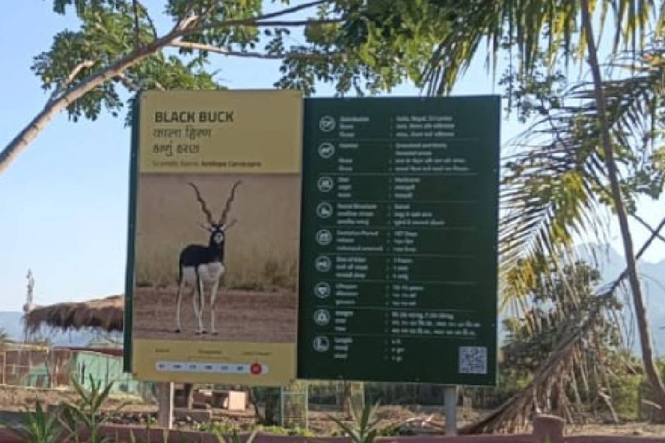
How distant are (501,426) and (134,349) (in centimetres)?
213

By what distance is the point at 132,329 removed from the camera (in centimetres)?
570

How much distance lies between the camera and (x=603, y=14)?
5.67 metres

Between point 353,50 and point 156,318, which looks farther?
point 353,50

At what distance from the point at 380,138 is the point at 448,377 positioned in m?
1.31

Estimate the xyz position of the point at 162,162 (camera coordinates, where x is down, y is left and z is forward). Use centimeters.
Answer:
(-32, 94, 570)

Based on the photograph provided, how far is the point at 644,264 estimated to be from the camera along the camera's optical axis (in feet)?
20.1

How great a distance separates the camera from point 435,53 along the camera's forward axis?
236 inches

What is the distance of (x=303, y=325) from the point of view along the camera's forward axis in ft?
18.2

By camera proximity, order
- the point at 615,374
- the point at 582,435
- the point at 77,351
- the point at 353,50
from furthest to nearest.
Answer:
the point at 77,351
the point at 353,50
the point at 615,374
the point at 582,435

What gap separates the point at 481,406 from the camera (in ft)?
38.5

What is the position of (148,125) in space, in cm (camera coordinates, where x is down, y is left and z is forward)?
(-53, 102, 573)

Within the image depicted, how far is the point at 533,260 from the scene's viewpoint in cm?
627

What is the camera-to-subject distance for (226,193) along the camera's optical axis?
5.63 m

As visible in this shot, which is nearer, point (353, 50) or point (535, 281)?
point (535, 281)

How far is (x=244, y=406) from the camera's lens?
23960 millimetres

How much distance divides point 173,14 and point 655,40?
4.37 meters

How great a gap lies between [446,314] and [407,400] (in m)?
9.08

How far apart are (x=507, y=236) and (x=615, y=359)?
0.95 m

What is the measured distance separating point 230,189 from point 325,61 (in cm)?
352

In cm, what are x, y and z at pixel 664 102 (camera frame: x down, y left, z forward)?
(-72, -201, 624)

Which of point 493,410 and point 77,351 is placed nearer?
point 493,410

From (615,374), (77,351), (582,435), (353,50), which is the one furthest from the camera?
(77,351)
